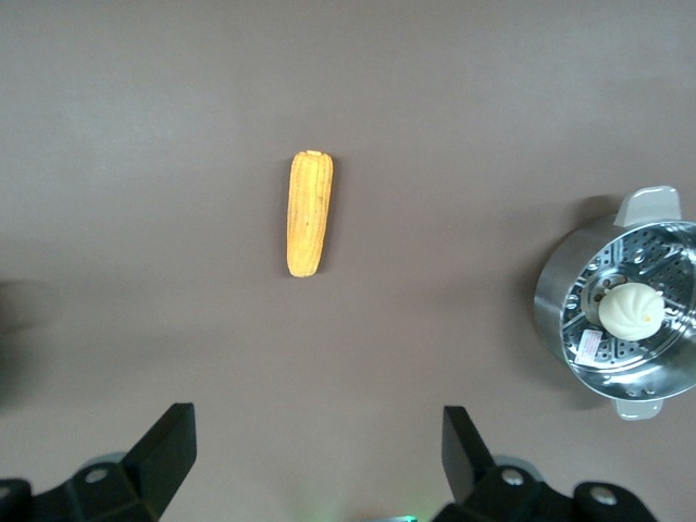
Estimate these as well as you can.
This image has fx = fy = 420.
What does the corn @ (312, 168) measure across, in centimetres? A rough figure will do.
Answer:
approximately 5 cm
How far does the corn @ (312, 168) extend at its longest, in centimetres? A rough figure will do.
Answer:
approximately 16 cm
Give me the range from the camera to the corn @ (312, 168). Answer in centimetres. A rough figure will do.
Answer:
approximately 49 cm
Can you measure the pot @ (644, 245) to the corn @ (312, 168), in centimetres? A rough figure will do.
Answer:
approximately 45 cm
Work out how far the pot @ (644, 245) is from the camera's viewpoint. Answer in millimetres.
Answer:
approximately 559 mm
